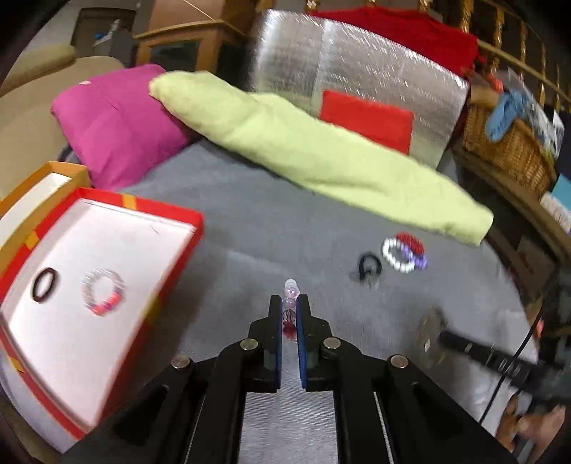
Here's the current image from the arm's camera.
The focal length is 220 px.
The camera sees the spot at (338, 191) at a depth of 0.408 metres.
In this image, the depth of the spot at (260, 191) is roughly 0.366 metres.
The spot at (364, 367) is at a depth of 0.062 metres.
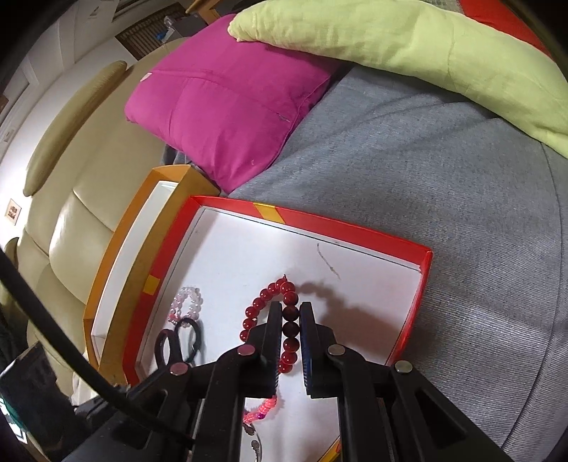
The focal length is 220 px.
The camera sees the spot at (411, 175) at a depth of 0.152 metres.
In this image, the depth of the spot at (351, 101) is roughly 0.219 metres.
The spot at (269, 102) is at a depth of 0.231 metres.
